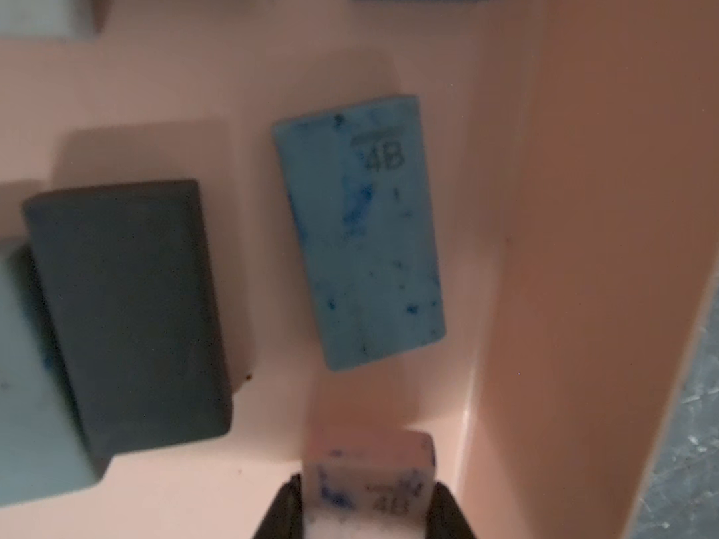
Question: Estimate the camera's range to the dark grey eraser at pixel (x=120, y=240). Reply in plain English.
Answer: Along the camera's viewing axis, the dark grey eraser at pixel (x=120, y=240) is 0.073 m out.

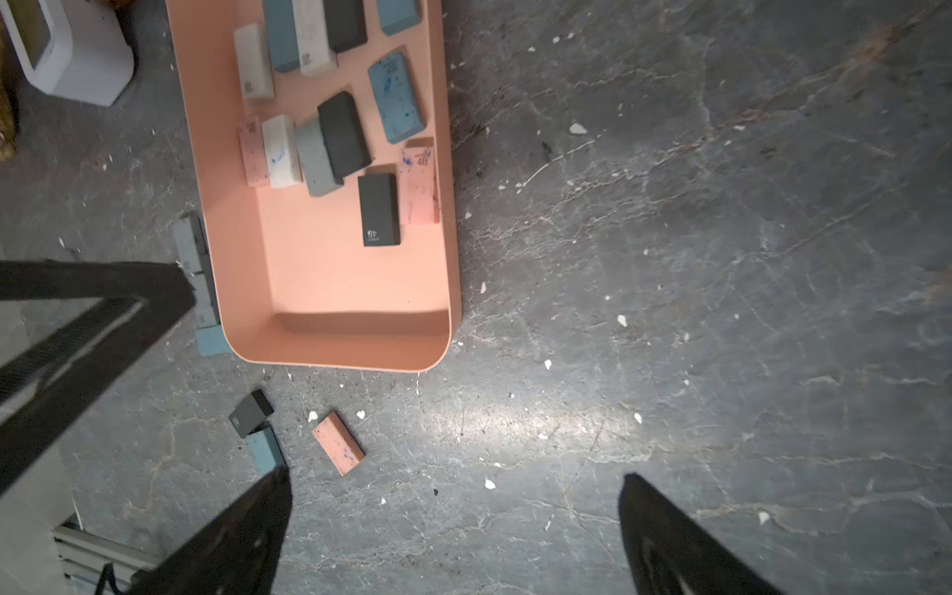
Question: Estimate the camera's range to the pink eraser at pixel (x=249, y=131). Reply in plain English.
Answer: Along the camera's viewing axis, the pink eraser at pixel (x=249, y=131) is 0.256 m out.

